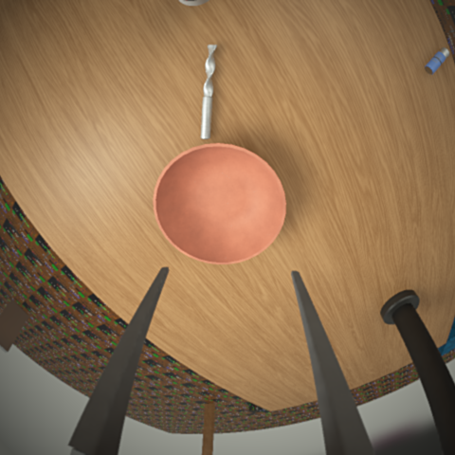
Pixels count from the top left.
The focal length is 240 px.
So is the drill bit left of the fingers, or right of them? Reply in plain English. In the photo, the drill bit is found to the left of the gripper.
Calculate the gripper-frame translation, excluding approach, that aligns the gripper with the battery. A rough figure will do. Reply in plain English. To center the battery on the tool axis, the gripper moves 10 in to the right and 8 in up.
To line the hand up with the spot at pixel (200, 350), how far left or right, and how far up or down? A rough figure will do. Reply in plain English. The gripper is lined up with the spot at pixel (200, 350) once it moves 3 in to the left and 14 in down.
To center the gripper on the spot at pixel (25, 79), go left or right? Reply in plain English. To bring the tool in line with the spot at pixel (25, 79), nudge it left.
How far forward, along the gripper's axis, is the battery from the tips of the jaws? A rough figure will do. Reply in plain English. Moving straight along its axis, the tool tip reaches the level of the battery after 5 in.
